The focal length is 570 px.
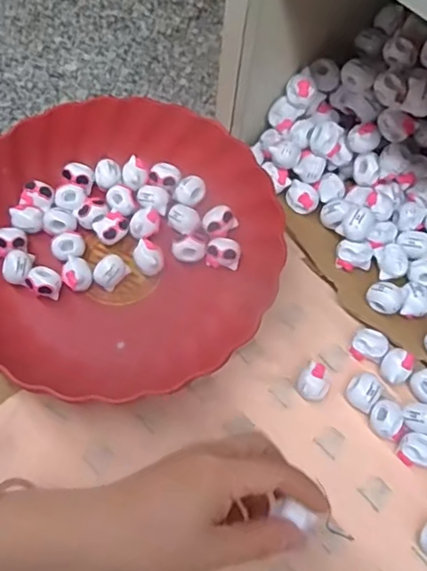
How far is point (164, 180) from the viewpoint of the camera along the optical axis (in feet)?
1.491

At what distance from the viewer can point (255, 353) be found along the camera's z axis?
1.361 ft

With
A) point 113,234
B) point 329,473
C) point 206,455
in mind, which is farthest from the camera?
point 113,234

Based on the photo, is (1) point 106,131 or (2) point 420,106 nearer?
(2) point 420,106

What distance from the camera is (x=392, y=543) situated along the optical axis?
1.203ft

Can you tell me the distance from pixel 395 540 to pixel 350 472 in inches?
1.93

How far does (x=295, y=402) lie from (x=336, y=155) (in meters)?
0.192

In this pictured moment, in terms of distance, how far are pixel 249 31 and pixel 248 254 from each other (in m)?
0.149

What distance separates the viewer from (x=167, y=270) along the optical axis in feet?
1.438

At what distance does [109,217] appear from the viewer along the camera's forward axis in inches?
17.09

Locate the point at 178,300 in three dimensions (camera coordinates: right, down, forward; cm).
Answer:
(-2.7, 1.2, 42.3)

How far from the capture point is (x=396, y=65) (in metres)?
0.429

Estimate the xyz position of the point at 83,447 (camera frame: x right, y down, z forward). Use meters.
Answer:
(-0.091, 0.113, 0.383)

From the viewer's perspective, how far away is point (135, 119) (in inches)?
18.19

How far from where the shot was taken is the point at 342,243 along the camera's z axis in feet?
1.401

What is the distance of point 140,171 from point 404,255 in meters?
0.213

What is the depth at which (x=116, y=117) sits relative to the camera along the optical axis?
46.2 centimetres

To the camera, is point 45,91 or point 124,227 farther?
point 45,91

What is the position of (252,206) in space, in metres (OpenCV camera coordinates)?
(0.029, -0.059, 0.431)

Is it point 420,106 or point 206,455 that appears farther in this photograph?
point 420,106

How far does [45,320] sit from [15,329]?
0.023 metres

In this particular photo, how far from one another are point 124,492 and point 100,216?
0.722 ft

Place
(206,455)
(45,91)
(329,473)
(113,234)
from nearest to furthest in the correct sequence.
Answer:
(206,455) < (329,473) < (113,234) < (45,91)
